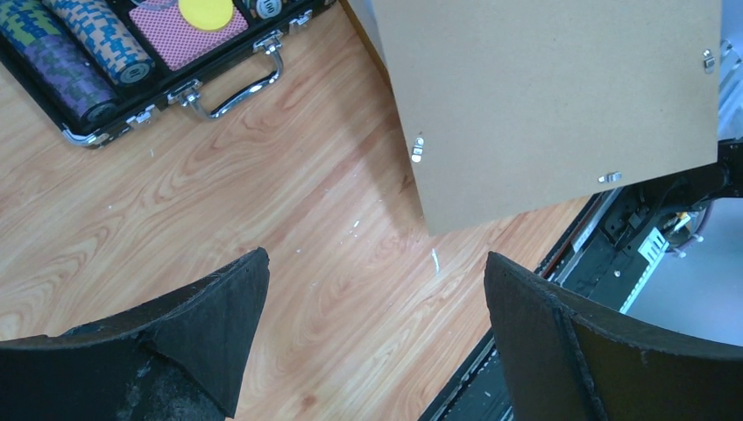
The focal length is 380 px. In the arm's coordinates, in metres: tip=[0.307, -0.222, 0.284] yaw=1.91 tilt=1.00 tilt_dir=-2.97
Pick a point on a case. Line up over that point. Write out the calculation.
Case: at (168, 88)
Spot straight below the gripper: (312, 252)
Offset right in the image ≈ -0.140 m
Offset up in the image ≈ 0.149 m
Image right, in the arm's axes = (cos(yaw), sin(yaw)) = (cos(1.91), sin(1.91)) = (-0.333, 0.943)
Image up, in the arm's axes = (-sin(yaw), cos(yaw)) = (-0.943, -0.333)
Move = offset right × image right + offset up × image up = -0.140 × (-0.333, 0.943) + 0.149 × (-0.943, -0.333) = (-0.094, -0.182) m
New position = tip + move = (0.307, -0.222) + (-0.094, -0.182) = (0.213, -0.404) m
Distance to move = √((-0.094)² + (-0.182)²) = 0.205 m
Already lined up (within 0.02 m)? 0.205 ≥ 0.02, so no
